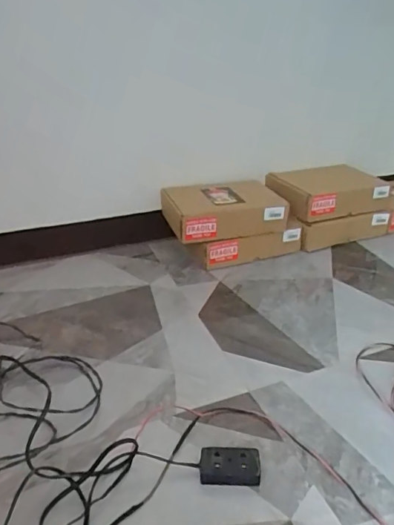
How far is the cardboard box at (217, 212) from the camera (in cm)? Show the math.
Edges: (163, 216), (289, 204)
True span ≈ 31.6 cm
Span in the image = √((289 - 163)² + (216 - 204)²) = 127 px
Focal length ≈ 450 px
Distance = focal length × true span / span in the image = 450 × 31.6 / 127 = 112.0 cm
